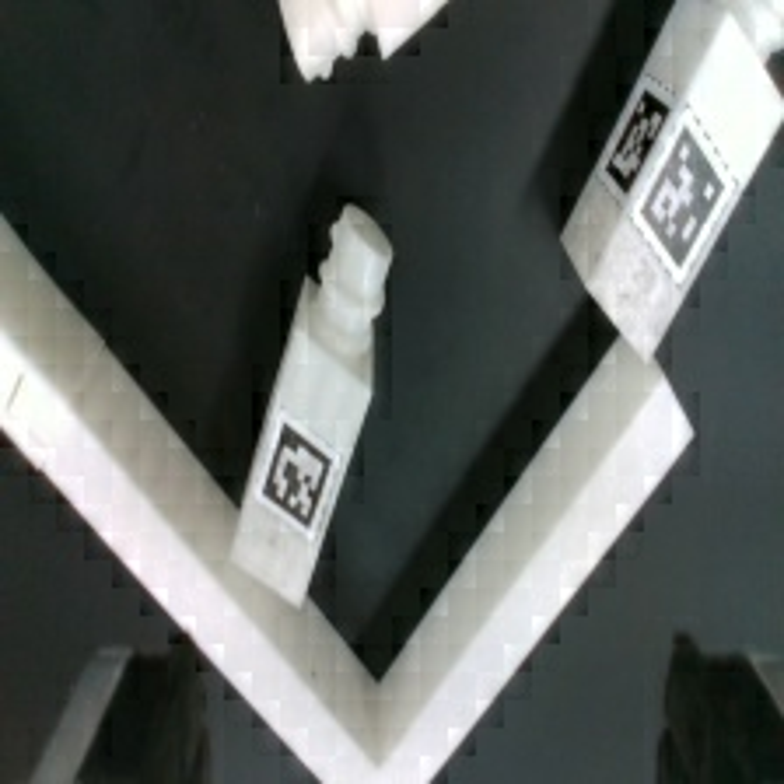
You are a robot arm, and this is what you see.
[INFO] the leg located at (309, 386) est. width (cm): 3.1
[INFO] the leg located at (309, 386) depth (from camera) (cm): 19.5
